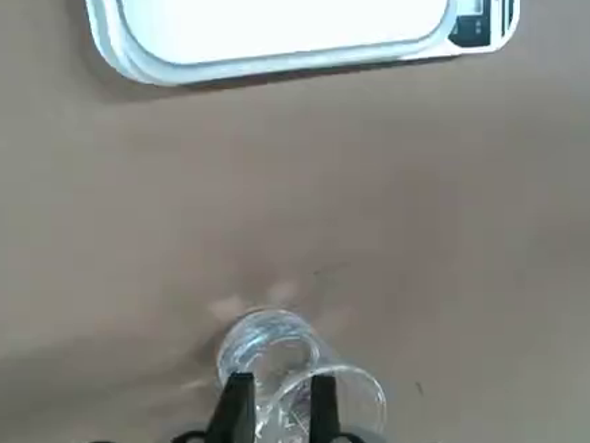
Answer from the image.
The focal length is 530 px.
When the spot at pixel [330, 108] and the spot at pixel [578, 380] are compared by distance to the camera, the closer is the spot at pixel [330, 108].
The straight-line distance between the spot at pixel [578, 380] and the spot at pixel [284, 418] is 0.265 meters.
Relative to the camera, the spot at pixel [539, 16] is deeper than the spot at pixel [284, 418] by 0.073 meters.
Relative to the camera, the spot at pixel [486, 16] sits at a depth of 0.255 meters.
Looking through the camera, the spot at pixel [363, 424] is about 0.279 meters away.
